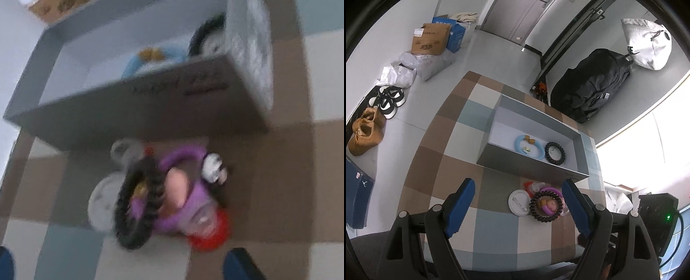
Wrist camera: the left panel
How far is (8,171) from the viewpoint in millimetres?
293

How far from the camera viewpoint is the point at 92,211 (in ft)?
0.662

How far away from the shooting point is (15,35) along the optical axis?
1051 millimetres

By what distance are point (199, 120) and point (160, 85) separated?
0.109ft

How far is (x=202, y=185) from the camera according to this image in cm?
14.6

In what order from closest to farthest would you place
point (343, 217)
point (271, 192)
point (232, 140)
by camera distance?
1. point (343, 217)
2. point (271, 192)
3. point (232, 140)

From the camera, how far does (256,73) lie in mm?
150

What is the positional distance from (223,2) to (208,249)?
15.7 centimetres

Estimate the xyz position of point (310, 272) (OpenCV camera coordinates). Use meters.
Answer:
(0.062, 0.055, 0.120)

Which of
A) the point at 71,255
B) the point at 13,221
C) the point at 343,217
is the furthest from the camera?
the point at 13,221

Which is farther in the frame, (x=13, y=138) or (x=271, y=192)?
(x=13, y=138)

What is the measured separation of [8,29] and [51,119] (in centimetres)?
105.7

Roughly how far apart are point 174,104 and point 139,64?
0.099 meters

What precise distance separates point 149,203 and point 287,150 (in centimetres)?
7.4

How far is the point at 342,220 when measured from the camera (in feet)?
0.404

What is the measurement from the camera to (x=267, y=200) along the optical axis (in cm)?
14.8

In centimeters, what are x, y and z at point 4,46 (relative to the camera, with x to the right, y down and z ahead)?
(-59.9, -35.8, 101.5)

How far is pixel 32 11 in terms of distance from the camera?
104.3 centimetres

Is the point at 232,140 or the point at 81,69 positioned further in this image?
the point at 81,69

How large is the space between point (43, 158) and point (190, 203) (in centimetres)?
17.4

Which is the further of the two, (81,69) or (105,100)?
(81,69)

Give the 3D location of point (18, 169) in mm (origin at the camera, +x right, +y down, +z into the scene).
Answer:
(-150, 27, 284)

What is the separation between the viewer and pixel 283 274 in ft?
0.414
